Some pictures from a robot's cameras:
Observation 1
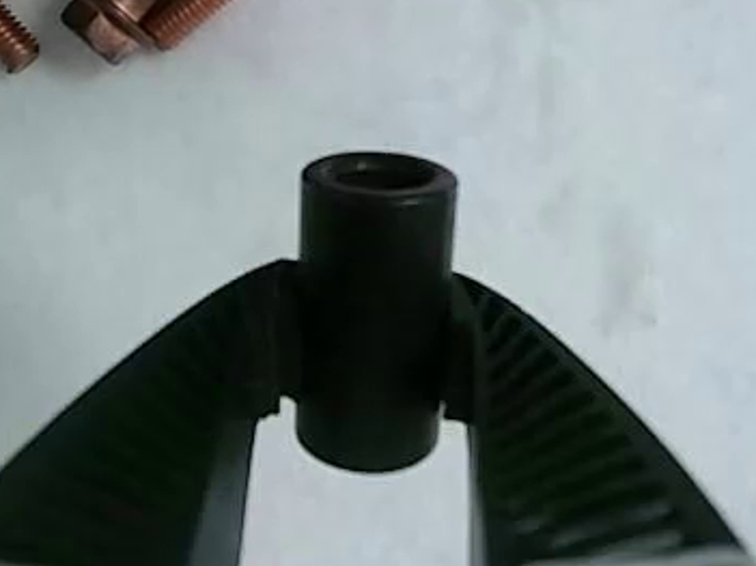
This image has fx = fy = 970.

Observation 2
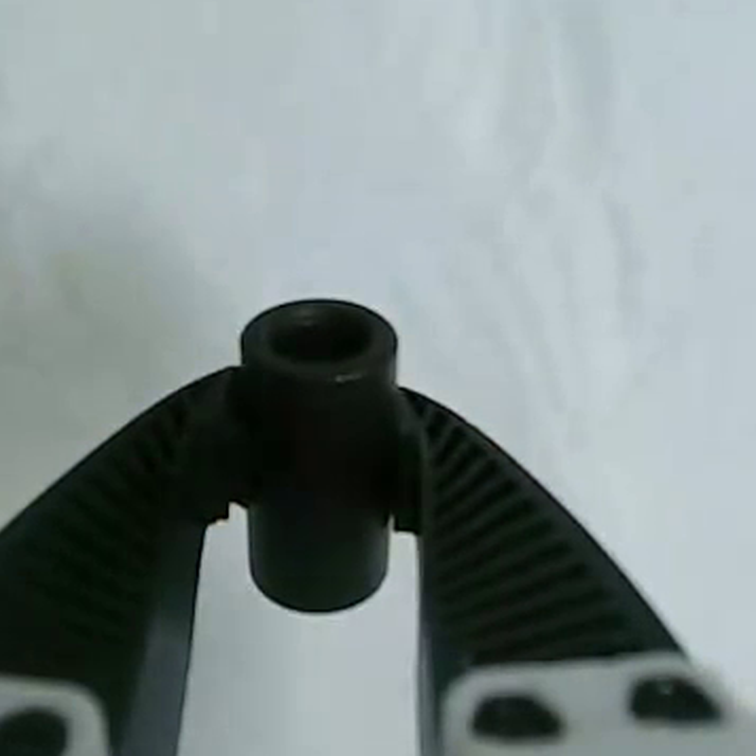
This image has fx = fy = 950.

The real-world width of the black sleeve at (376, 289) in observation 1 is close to 2.1 cm.
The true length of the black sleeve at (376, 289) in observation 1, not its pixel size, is 4.4 cm.
